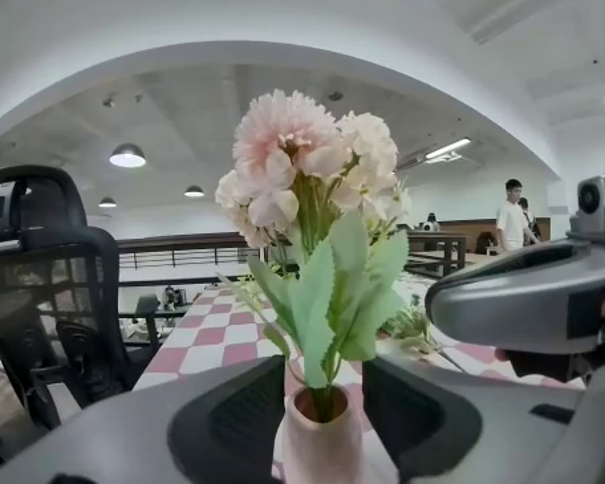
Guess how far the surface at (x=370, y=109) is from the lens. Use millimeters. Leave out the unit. 3087
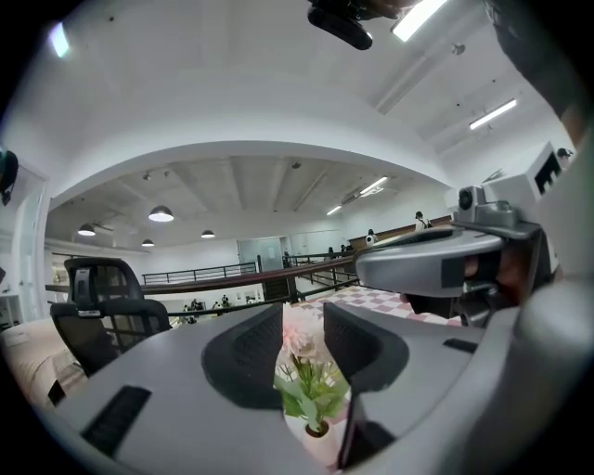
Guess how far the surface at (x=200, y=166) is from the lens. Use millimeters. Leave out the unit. 2586
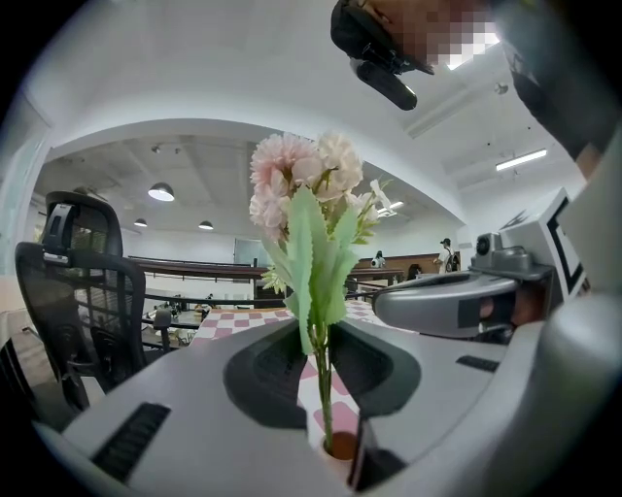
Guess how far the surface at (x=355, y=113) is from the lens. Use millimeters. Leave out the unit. 1504
